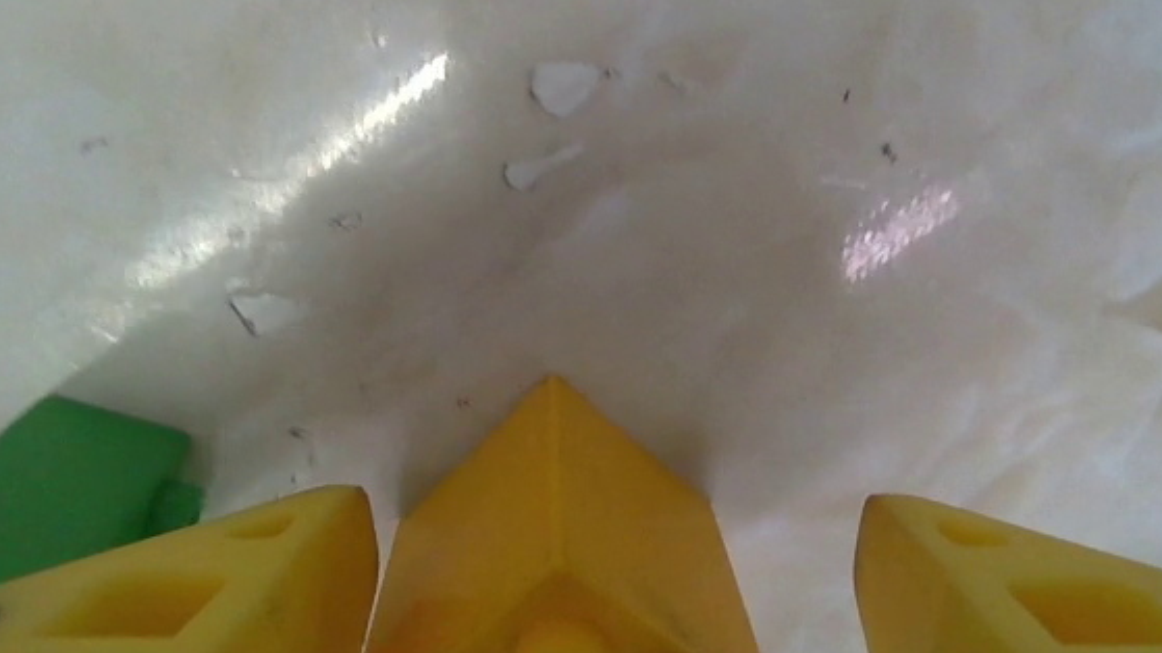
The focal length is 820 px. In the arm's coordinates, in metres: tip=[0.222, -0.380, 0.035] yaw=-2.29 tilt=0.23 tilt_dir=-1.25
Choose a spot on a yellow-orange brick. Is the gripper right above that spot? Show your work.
Yellow-orange brick: pixel (551, 604)
Going straight down, the gripper lands at: (617, 532)
Gap right in the picture: about -0.008 m
Gap up in the picture: about 0.006 m (measured in the arm's xy plane; from this camera angle, the point appears below the landing spot)
Picture right, in the arm's axes = (cos(yaw), sin(yaw)) = (cos(-2.29), sin(-2.29)) = (-0.659, -0.752)
Picture up, in the arm's axes = (-sin(yaw), cos(yaw)) = (0.752, -0.659)
Move = gap right * picture right + gap up * picture up = -0.008 * (-0.659, -0.752) + 0.006 * (0.752, -0.659) = (0.010, 0.002) m
Goal = tip + move = (0.222, -0.380) + (0.010, 0.002) = (0.232, -0.378) m
Distance to move = sqrt(0.010^2 + 0.002^2) = 0.010 m
Lined up (within 0.02 m)? 0.010 < 0.02, so yes
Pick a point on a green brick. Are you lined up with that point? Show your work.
Green brick: pixel (63, 487)
Going straight down, the gripper lands at: (617, 532)
Gap right in the picture: about -0.064 m
Gap up in the picture: about 0.004 m
Picture right, in the arm's axes = (cos(yaw), sin(yaw)) = (cos(-2.29), sin(-2.29)) = (-0.659, -0.752)
Picture up, in the arm's axes = (-sin(yaw), cos(yaw)) = (0.752, -0.659)
Move = gap right * picture right + gap up * picture up = -0.064 * (-0.659, -0.752) + 0.004 * (0.752, -0.659) = (0.045, 0.045) m
Goal = tip + move = (0.222, -0.380) + (0.045, 0.045) = (0.267, -0.335) m
Distance to move = sqrt(0.045^2 + 0.045^2) = 0.064 m
Lined up (within 0.02 m)? 0.064 >= 0.02, so no
